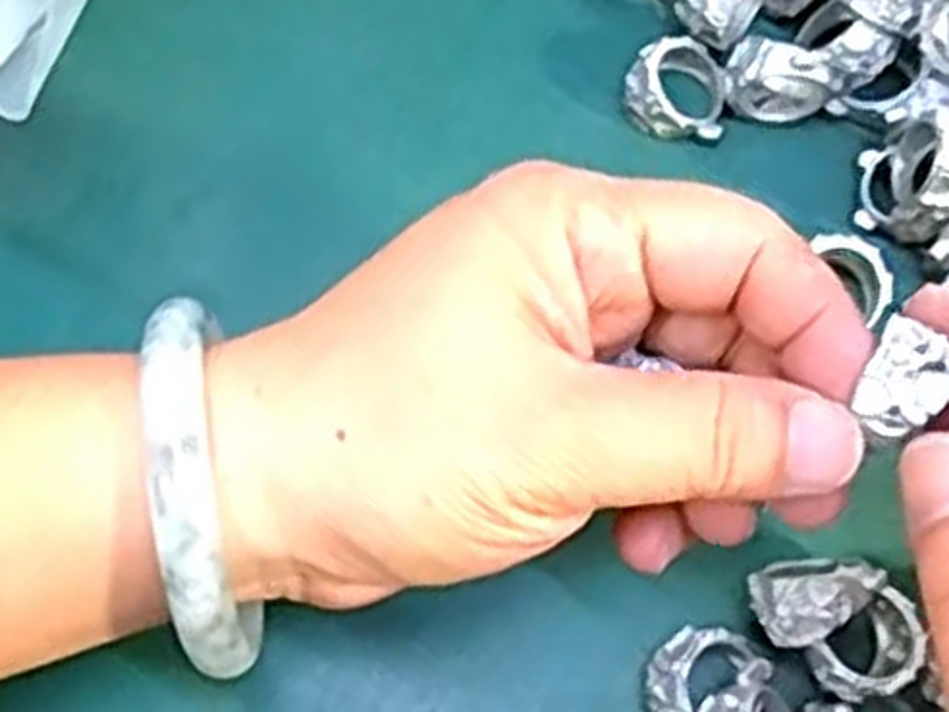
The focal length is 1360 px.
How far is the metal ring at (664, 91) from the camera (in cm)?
32.7
